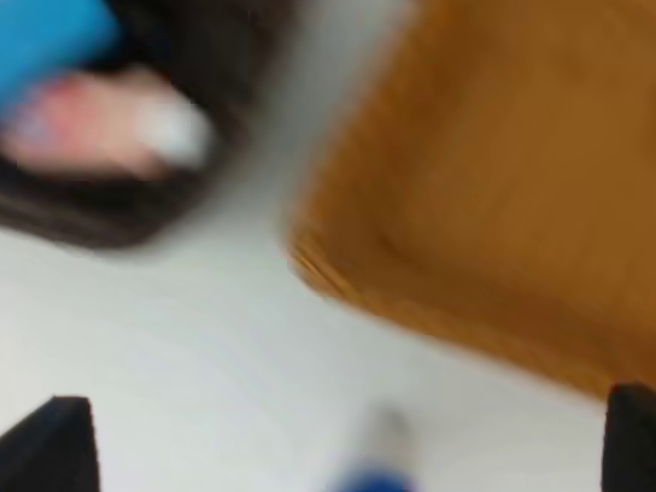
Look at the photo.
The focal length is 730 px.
Measured from the camera, the farther of the point at (119,191) and the point at (589,85) is the point at (589,85).
The point at (439,229) is at a depth of 382 millimeters.
From where the picture was taken, the point at (290,368) is about 378 millimeters away.
From where the picture was taken, the point at (268,379) is about 378 millimeters away.
The point at (439,229) and the point at (268,379) are 118 millimeters apart.
